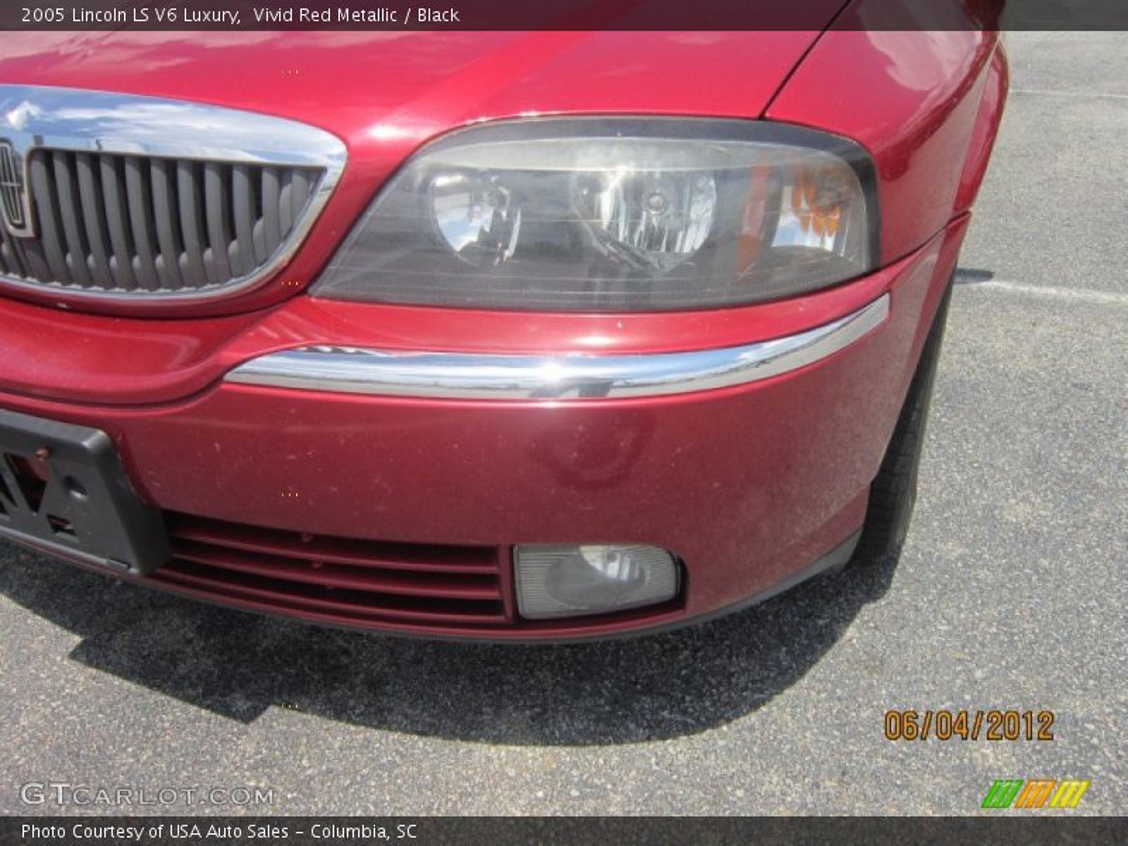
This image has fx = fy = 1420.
lens-to-headlight lens distance: 1.2 m
the tire z distance from camera: 1.5 m
the chrome trim strip @ [554, 367] depth from viewpoint: 1.2 m
pixel [1015, 680] range from camera: 1.5 m
which farther pixel [506, 677] vs pixel [764, 244]: Pixel [506, 677]
pixel [416, 464] camera distance: 1.2 m
the headlight lens @ [614, 216] ↔ the tire @ [901, 457] distance: 0.5 m
measured distance pixel [506, 677] to the chrome trim strip @ [554, 367]: 0.5 m
